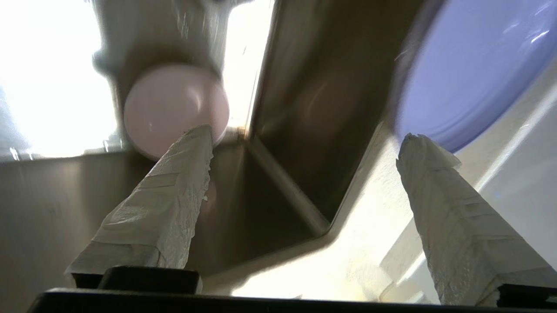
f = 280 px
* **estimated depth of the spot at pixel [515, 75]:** 26.5 cm
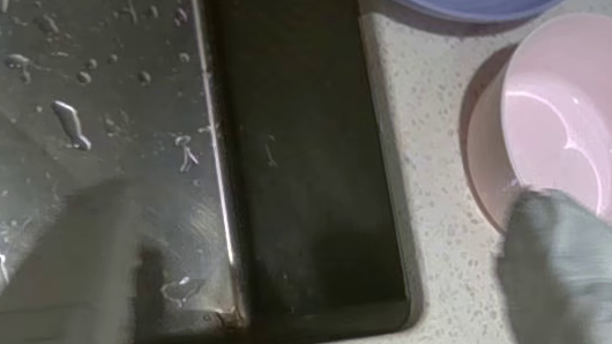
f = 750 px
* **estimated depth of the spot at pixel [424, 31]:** 39.9 cm
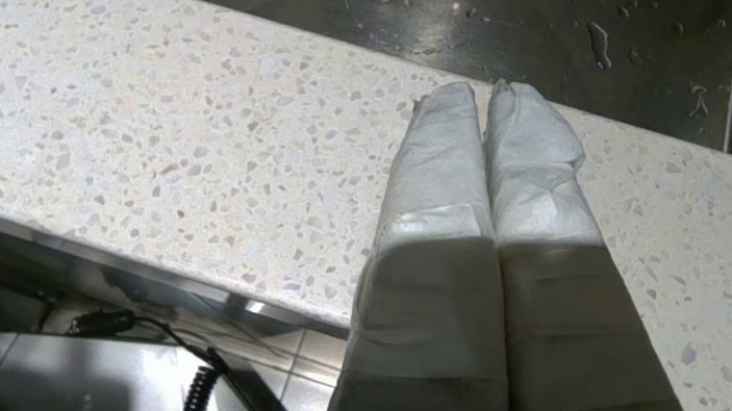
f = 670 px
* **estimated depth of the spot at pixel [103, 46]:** 24.9 cm
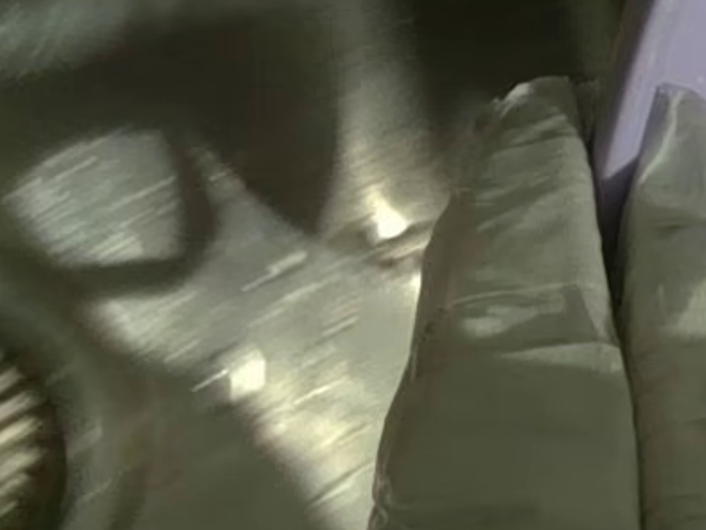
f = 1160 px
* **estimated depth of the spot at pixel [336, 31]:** 34.9 cm
